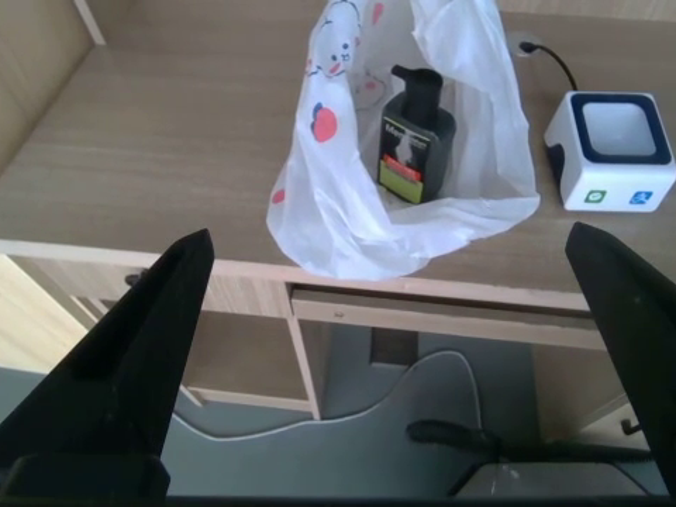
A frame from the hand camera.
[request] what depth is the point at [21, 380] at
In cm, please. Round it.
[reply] 115 cm.
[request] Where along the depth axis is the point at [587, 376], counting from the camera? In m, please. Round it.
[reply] 0.85 m.
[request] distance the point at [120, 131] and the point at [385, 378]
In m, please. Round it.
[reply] 0.79 m.
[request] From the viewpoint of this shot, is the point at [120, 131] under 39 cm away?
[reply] No.
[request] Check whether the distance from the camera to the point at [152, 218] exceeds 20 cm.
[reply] Yes.
